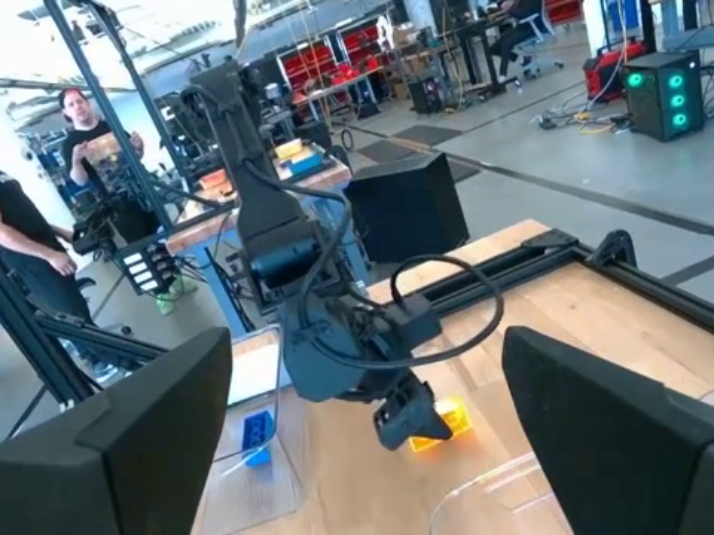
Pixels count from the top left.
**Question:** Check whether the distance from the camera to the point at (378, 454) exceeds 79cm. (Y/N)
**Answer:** N

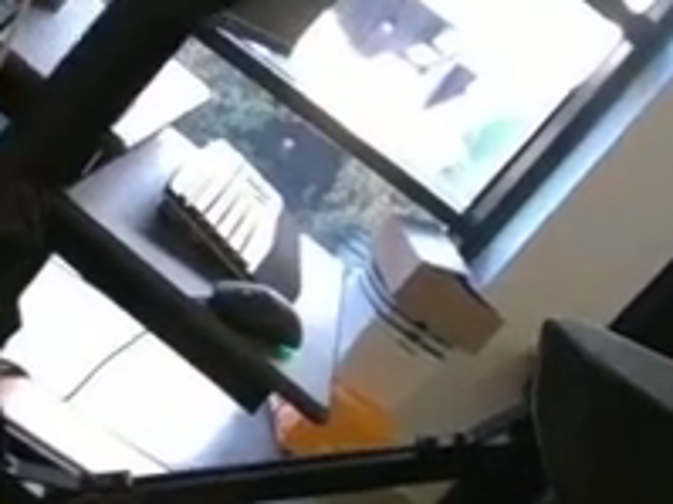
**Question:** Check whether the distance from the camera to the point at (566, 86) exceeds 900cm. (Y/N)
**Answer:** N

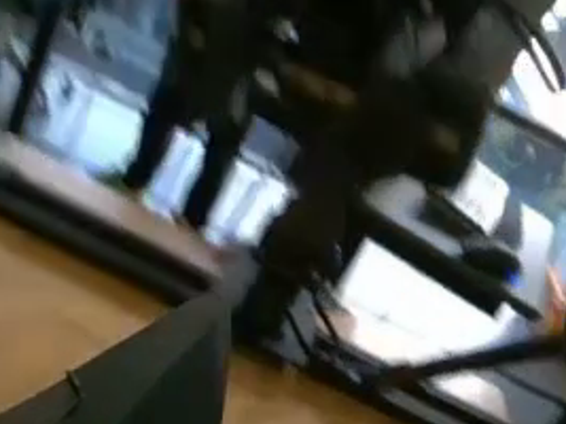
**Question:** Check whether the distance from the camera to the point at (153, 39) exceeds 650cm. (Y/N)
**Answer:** N

